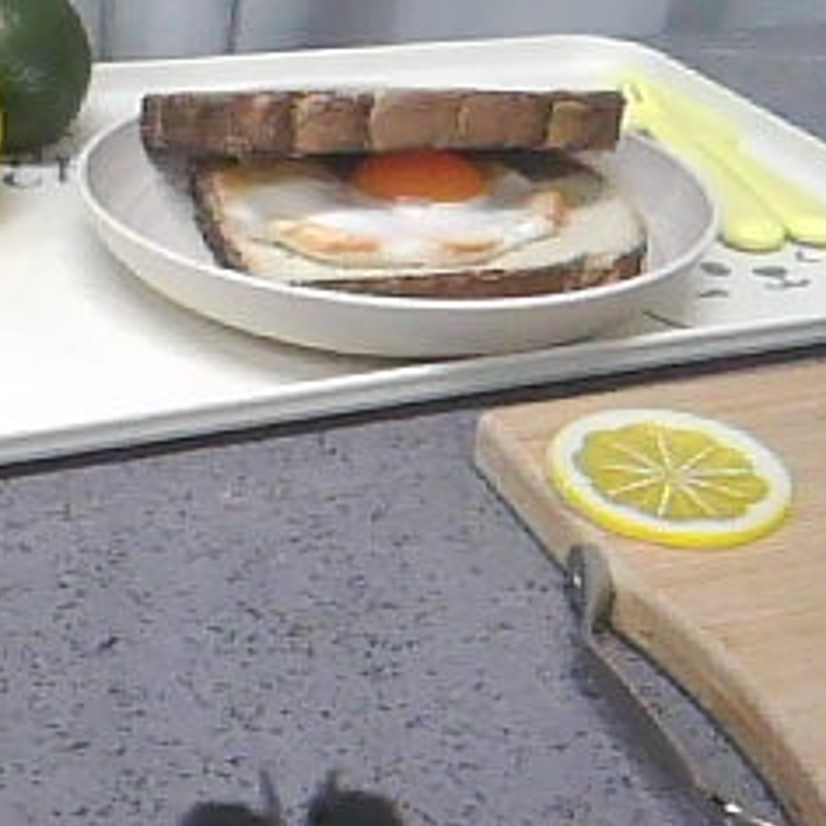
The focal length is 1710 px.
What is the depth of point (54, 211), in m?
0.577
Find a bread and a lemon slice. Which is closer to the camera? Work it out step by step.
Bread: pixel (386, 117), depth ≈ 50.2 cm
Lemon slice: pixel (680, 481), depth ≈ 41.2 cm
Depths: 41.2 < 50.2
Closer to the camera: lemon slice
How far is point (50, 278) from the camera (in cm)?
53.3
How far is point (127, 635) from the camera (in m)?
0.378
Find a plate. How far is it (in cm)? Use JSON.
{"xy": [159, 204], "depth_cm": 56.9}
